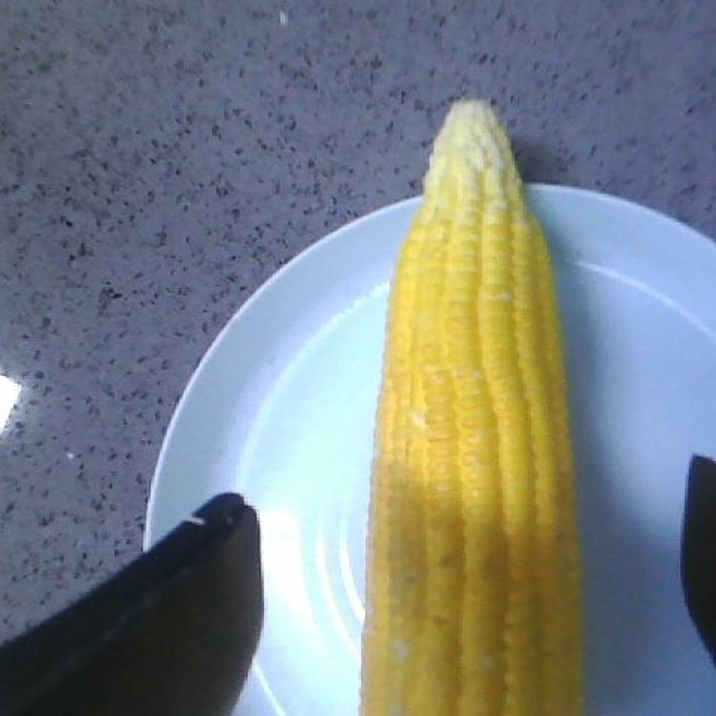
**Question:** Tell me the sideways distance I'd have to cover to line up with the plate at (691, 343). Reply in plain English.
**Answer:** The left/right gap between the gripper fingers and the plate at (691, 343) measures 5.7 centimetres right.

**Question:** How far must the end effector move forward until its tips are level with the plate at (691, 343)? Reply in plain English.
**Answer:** Moving straight along its axis, the tool tip reaches the level of the plate at (691, 343) after 8.6 centimetres.

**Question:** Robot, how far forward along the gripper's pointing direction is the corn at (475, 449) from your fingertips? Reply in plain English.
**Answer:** The fingertips would draw level with the corn at (475, 449) after a forward move of 4.2 centimetres.

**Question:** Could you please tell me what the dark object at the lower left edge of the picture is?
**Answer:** It appears to be one of the gripper's fingers.

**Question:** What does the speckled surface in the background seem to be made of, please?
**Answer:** Polished stone or terrazzo

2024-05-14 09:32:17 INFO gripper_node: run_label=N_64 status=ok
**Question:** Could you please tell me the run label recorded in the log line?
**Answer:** N_64

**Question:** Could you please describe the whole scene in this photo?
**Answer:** A yellow ear of corn without its husk lies on a pale, round plate, with its tip reaching past the rim. The plate rests on a grey, speckled surface. Dark gripper fingers are visible at the left and right edges of the view.

